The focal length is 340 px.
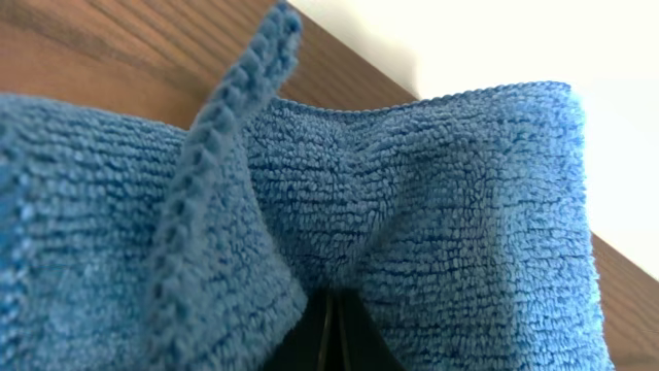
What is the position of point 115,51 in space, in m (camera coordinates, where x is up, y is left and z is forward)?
(0.054, 0.086, 0.132)

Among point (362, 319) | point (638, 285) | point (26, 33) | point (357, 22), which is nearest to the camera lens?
point (362, 319)

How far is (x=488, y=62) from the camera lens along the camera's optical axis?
8.06 inches

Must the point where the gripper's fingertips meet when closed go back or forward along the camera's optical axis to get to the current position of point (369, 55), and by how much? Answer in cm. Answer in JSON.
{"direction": "forward", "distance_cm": 9.9}

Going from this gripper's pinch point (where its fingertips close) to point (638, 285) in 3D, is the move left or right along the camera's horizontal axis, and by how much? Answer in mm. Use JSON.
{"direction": "right", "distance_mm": 258}

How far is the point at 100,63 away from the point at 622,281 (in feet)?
1.230

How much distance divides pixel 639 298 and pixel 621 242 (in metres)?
0.047

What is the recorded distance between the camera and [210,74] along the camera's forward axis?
5.74 inches

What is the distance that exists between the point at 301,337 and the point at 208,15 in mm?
147

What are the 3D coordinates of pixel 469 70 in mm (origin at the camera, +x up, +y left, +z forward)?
(72, -86, 208)

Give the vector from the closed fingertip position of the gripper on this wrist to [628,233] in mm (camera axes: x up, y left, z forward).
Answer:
(-6, -250, 183)

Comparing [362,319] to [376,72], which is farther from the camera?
[376,72]

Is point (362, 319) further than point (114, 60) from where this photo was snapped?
No

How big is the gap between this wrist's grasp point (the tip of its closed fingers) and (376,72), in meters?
0.141

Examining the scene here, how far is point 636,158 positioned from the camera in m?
0.233

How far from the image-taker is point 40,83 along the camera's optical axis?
11.9cm

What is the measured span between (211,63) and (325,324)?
12.3 cm

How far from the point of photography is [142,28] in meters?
0.138

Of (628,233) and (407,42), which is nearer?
(407,42)

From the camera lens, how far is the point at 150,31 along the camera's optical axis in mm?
139

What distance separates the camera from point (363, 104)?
183 millimetres

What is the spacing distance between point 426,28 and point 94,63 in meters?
0.168

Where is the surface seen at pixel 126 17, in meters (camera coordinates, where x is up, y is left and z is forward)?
(0.069, 0.084, 0.136)

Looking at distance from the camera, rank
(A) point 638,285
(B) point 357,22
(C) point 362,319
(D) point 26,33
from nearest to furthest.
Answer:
1. (C) point 362,319
2. (D) point 26,33
3. (B) point 357,22
4. (A) point 638,285

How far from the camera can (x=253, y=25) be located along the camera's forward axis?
160 mm

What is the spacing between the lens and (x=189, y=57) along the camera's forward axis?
0.473ft
